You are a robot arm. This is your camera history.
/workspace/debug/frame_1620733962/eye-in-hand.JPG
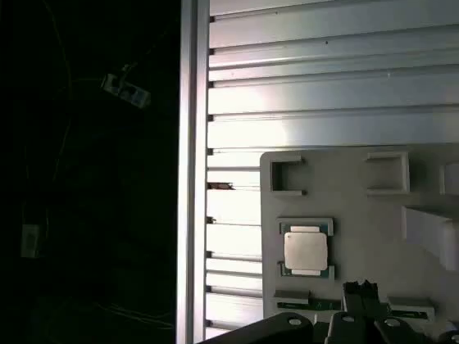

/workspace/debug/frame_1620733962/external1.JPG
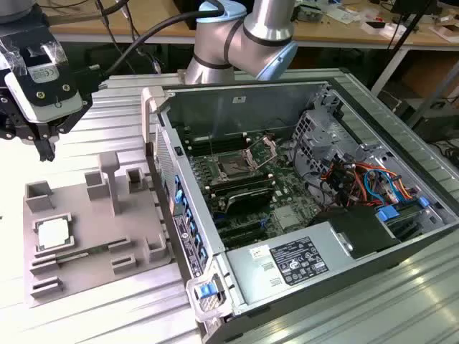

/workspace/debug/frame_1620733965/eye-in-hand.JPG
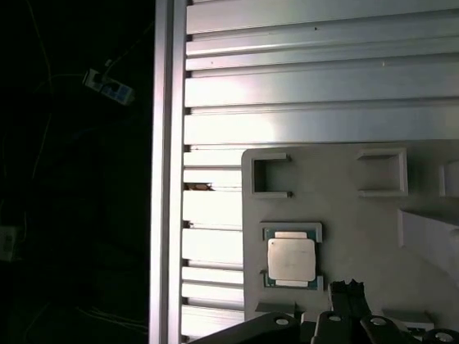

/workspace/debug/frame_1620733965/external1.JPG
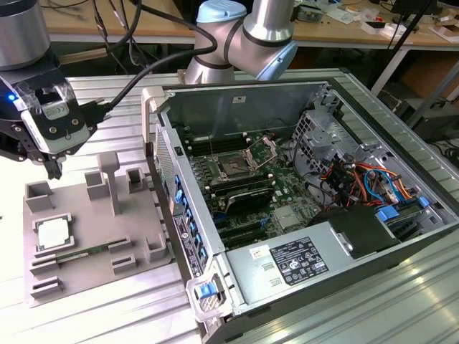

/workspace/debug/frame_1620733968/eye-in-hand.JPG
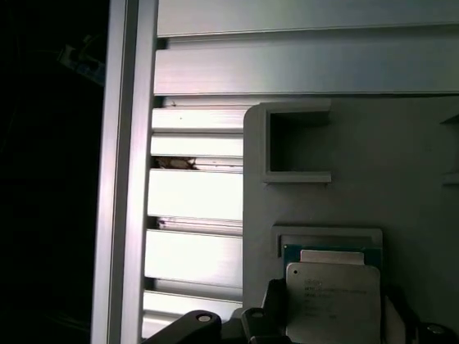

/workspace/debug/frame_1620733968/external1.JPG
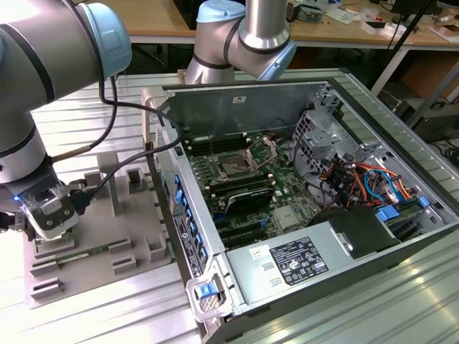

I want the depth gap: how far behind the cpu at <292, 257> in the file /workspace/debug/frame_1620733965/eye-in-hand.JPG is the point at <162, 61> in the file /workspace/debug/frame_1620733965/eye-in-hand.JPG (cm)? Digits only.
5.2
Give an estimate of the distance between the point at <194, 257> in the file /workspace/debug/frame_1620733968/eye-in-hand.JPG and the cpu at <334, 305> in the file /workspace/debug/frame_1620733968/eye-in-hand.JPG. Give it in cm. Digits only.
8.9
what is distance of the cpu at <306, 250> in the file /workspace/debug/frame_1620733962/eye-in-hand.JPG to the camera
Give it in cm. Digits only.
31.7
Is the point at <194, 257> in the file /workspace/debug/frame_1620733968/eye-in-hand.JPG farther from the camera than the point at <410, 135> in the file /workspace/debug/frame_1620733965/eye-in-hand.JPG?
Nope.
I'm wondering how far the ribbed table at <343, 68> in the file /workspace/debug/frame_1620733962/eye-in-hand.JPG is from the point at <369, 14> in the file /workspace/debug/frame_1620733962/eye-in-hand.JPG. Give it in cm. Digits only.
5.9
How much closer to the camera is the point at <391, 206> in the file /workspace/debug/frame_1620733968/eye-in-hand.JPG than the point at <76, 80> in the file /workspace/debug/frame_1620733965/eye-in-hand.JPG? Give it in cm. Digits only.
115.0
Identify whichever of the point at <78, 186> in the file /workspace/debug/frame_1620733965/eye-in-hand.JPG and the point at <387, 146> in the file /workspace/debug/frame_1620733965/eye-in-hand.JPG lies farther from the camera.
point at <78, 186> in the file /workspace/debug/frame_1620733965/eye-in-hand.JPG
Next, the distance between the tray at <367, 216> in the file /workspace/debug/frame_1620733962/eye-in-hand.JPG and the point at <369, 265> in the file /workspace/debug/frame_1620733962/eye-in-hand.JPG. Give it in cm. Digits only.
4.9
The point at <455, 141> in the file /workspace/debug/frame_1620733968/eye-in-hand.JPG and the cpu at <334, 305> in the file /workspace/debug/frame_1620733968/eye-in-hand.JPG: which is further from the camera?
point at <455, 141> in the file /workspace/debug/frame_1620733968/eye-in-hand.JPG
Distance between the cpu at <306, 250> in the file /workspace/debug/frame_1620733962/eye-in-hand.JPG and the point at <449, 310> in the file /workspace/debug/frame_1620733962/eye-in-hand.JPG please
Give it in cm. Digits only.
13.8
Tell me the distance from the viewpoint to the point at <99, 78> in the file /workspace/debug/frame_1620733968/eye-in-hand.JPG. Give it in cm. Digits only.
111.3
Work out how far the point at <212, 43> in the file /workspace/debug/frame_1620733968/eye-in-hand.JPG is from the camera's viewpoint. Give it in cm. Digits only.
19.6
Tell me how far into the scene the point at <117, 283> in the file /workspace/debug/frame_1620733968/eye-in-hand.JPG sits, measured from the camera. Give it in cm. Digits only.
19.5
